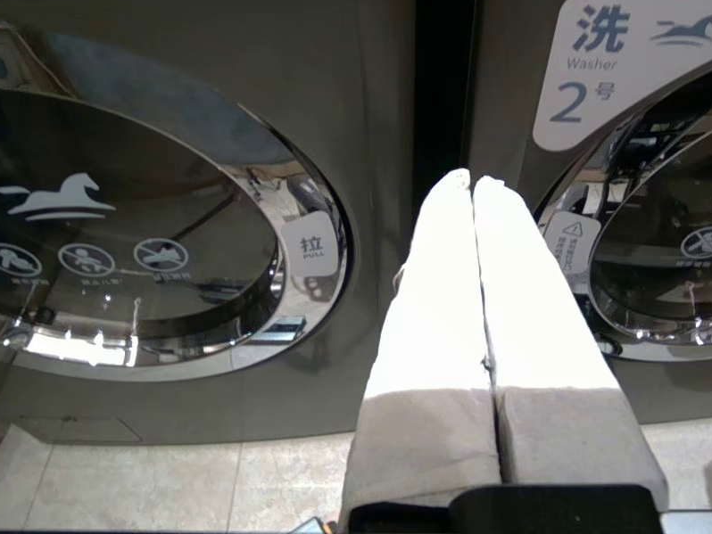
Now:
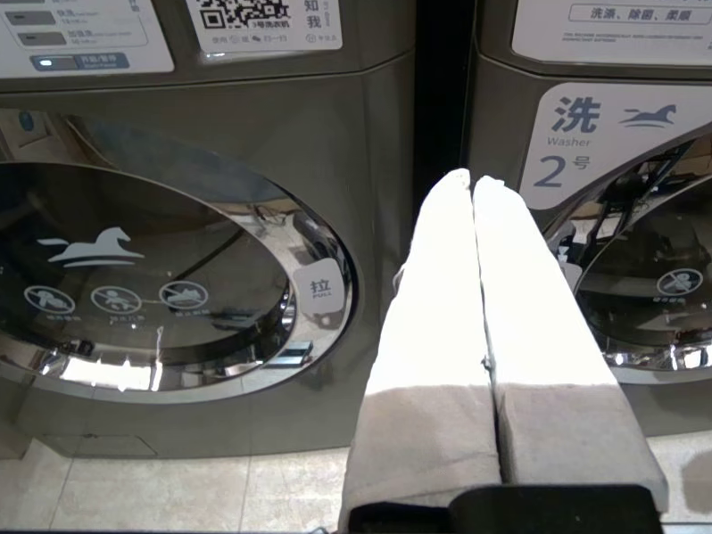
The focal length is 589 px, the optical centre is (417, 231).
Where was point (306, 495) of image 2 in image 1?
[300, 483]
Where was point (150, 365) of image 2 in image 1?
[125, 339]
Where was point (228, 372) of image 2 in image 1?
[213, 348]
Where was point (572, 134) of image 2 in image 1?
[595, 54]
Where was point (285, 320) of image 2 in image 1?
[274, 287]
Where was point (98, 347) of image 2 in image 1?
[64, 316]
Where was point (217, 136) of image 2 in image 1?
[190, 54]
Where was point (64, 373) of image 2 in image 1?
[28, 346]
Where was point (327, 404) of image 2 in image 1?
[320, 385]
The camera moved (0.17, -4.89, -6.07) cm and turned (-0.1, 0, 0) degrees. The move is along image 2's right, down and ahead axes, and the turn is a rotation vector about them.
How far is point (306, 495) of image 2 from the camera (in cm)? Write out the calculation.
Match in image 1: (300, 483)
Lens distortion: small
Corrected for the turn = (300, 483) rotated by (0.1, 0, 0) degrees = (300, 482)
Parallax in y = 482 − 495 = -13 px
Pixels from centre = 482 − 231 = 251 px
Depth = (focal length × move down − pixels from centre × move ahead) ÷ parallax = (589 × (-4.89) − 251 × (-6.07)) ÷ (-13) = (-2880.21 − (-1523.57)) ÷ (-13) = -1356.64 ÷ (-13) = 104.4 cm
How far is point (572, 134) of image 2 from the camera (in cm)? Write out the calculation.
Match in image 1: (595, 54)
Lens distortion: small
Corrected for the turn = (595, 54) rotated by (0.1, 0, 0) degrees = (595, 53)
Parallax in y = 53 − 134 = -81 px
Pixels from centre = 53 − 231 = -178 px
Depth = (focal length × move down − pixels from centre × move ahead) ÷ parallax = (589 × (-4.89) − (-178) × (-6.07)) ÷ (-81) = (-2880.21 − 1080.46) ÷ (-81) = -3960.67 ÷ (-81) = 48.9 cm
